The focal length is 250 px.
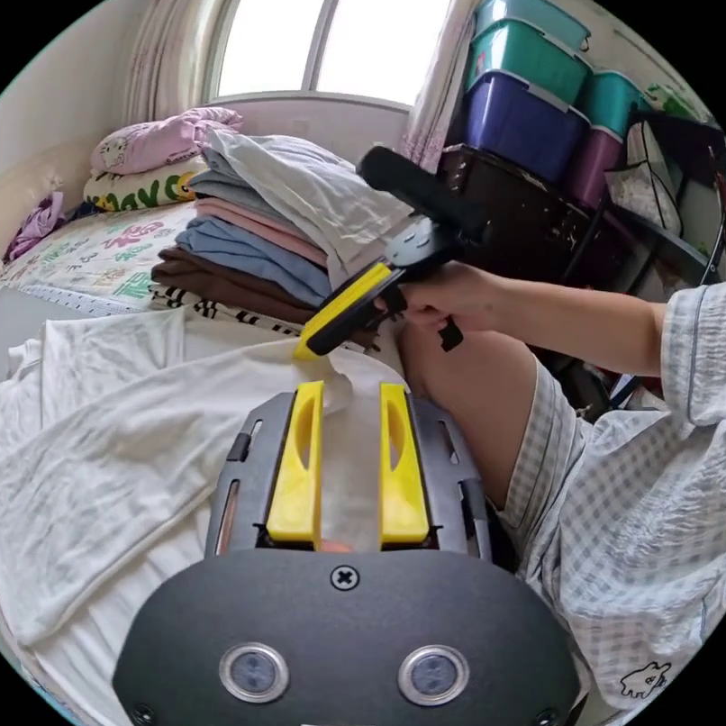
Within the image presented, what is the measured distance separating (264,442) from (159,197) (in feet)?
4.288

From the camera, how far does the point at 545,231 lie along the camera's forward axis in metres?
0.747

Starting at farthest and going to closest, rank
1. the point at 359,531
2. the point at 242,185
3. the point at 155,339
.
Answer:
the point at 242,185, the point at 155,339, the point at 359,531

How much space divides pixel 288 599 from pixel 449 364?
338 millimetres

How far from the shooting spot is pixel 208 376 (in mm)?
234

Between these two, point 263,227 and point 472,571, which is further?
point 263,227

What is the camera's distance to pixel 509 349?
1.046 ft

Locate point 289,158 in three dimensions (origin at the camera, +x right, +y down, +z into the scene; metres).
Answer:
(-0.109, -0.320, 0.309)

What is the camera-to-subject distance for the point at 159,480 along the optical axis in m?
0.152

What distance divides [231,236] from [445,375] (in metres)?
0.391

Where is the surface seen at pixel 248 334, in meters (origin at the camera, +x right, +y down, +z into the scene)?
(-0.145, -0.037, 0.300)

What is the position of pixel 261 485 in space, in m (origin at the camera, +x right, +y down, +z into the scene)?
(-0.031, 0.037, 0.068)

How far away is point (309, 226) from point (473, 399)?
1.063ft

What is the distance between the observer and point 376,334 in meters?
0.355

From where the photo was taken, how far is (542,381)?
1.008 ft

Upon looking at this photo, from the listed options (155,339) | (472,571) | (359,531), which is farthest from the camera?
(155,339)

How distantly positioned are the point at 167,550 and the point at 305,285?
358mm

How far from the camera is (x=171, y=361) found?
9.52 inches

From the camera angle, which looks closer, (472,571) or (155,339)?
(472,571)

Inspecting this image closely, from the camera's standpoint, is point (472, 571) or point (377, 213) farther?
point (377, 213)

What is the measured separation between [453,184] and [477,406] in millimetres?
848

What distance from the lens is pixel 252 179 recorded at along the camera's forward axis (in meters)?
0.293

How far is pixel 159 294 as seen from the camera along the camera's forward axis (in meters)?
0.332
